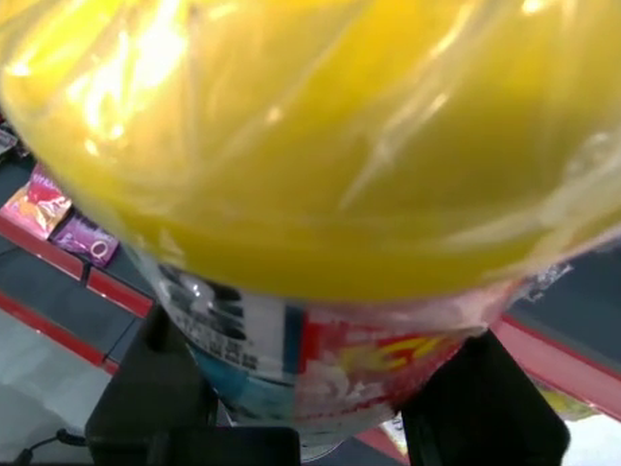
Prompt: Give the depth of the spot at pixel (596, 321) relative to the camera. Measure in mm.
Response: 429 mm

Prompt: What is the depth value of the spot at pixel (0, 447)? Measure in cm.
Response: 100.1 cm

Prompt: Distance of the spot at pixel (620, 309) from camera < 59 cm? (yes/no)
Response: yes

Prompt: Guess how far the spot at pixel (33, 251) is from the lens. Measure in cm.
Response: 79.7 cm

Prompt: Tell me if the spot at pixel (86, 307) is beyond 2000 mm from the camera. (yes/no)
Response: no

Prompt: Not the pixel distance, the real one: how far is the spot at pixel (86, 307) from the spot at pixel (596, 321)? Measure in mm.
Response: 1084 mm

